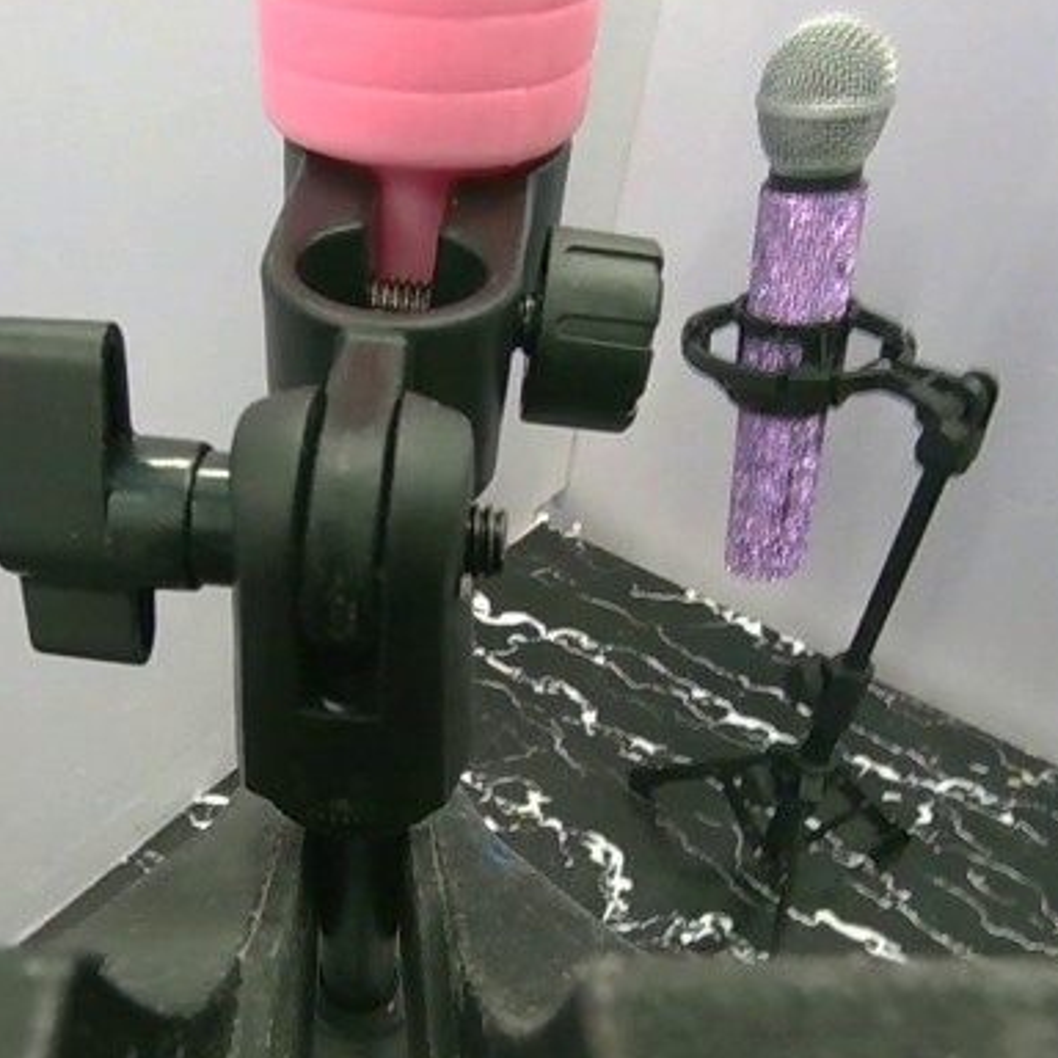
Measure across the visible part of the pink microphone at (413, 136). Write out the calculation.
Actual size ≈ 2.6 cm
Edge pixels: (282, 136), (571, 136)
Size in pixels = 571 - 282 = 289 px
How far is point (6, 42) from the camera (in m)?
0.365
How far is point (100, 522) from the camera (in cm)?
7.5
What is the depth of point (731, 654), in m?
0.754
